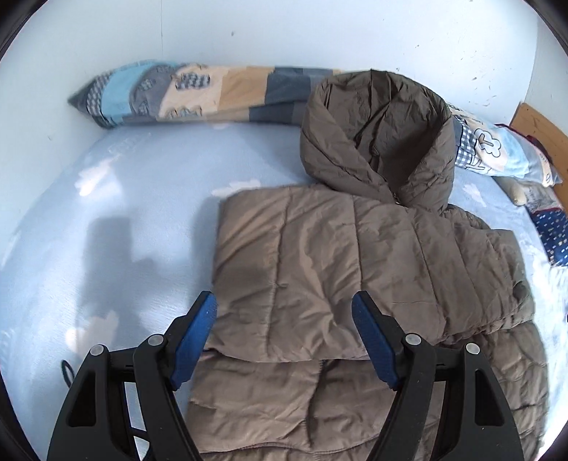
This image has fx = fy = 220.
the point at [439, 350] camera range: 6.2 cm.
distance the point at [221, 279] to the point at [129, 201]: 26.7 cm.
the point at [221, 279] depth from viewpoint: 18.0 cm.
